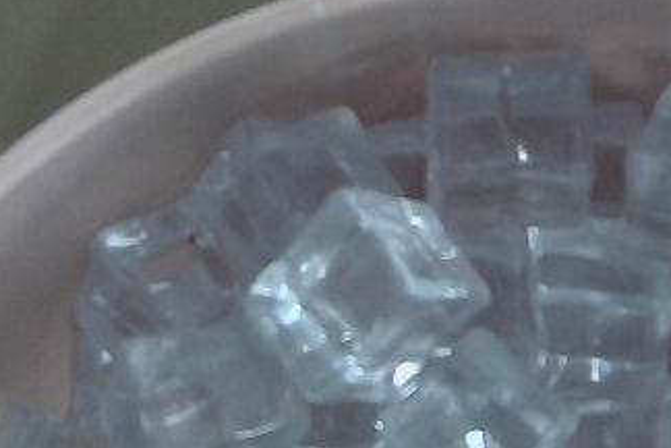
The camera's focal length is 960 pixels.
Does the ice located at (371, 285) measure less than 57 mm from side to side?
Yep.
